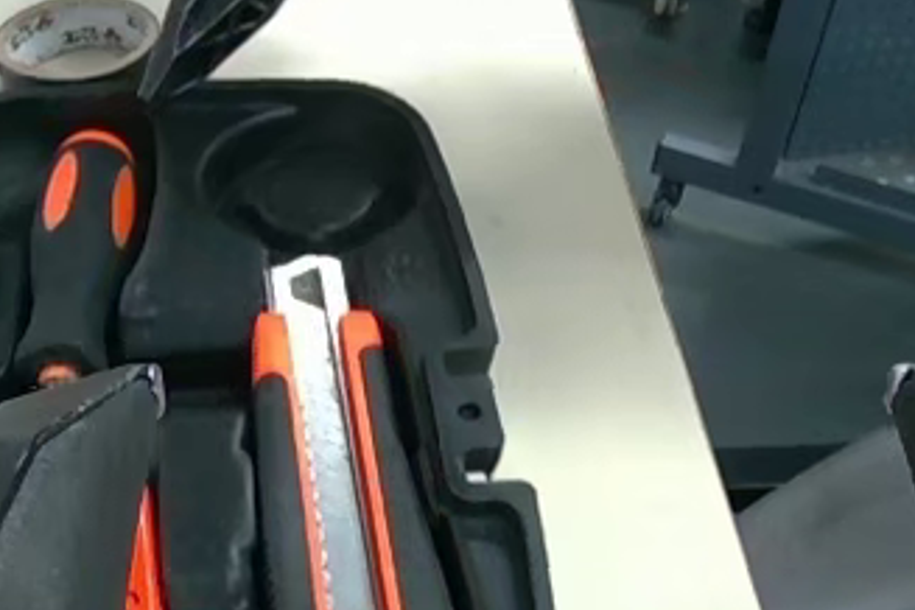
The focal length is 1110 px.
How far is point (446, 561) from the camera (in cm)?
21.9
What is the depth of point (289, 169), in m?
0.300
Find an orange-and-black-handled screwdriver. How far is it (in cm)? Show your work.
Location: (88, 216)
Edge pixels: (31, 252), (126, 264)
Span in the image = sqrt((126 - 31)**2 + (264 - 252)**2) = 96 px
Actual span ~ 2.3 cm
Depth = focal length * actual span / span in the image = 1110 * 2.3 / 96 = 26.6 cm
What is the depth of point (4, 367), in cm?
25.0
